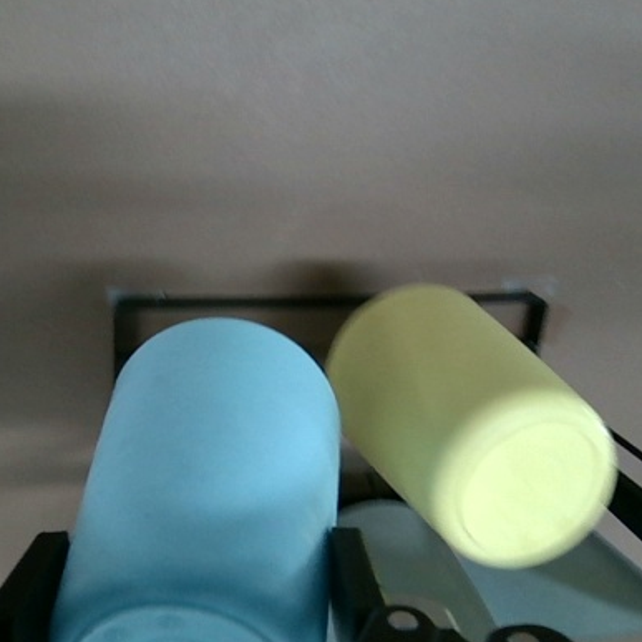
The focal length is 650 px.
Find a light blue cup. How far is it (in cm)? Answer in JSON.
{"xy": [193, 593], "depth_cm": 11.8}
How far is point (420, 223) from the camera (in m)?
0.327
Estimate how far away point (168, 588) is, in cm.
11.9
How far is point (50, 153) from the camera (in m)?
0.281
